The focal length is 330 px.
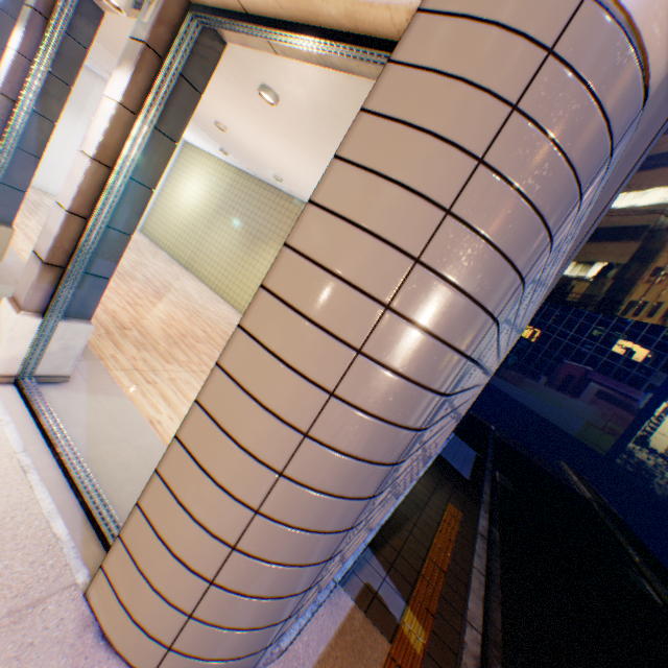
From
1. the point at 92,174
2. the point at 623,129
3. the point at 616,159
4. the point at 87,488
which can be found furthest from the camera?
the point at 92,174

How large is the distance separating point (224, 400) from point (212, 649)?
5.33ft

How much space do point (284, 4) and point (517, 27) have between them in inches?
68.0

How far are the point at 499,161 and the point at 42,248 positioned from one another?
414 cm

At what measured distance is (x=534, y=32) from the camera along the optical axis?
1544 millimetres

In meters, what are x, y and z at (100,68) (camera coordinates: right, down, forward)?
(-6.78, -7.72, 9.71)

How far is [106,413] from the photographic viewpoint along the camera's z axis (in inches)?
158

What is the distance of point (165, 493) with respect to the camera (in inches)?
83.0

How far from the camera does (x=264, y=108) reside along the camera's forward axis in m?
5.00

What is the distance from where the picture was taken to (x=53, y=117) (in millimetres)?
4902

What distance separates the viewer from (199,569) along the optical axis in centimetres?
201

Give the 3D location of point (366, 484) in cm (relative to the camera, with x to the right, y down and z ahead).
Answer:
(21, 94, 209)

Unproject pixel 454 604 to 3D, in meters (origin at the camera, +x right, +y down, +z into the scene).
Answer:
(1.59, 3.56, 4.39)

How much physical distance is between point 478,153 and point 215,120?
7.87 metres

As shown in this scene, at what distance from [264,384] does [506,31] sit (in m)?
2.11

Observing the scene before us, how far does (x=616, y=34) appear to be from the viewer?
1560mm

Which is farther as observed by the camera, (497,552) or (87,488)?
(497,552)

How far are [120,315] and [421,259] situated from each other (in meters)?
6.71

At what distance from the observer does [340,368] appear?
1798 mm

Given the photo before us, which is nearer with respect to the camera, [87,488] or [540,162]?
[540,162]

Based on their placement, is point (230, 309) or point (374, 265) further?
point (230, 309)

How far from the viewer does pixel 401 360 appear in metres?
1.81

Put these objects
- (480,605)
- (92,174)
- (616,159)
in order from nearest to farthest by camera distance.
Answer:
(616,159) → (92,174) → (480,605)
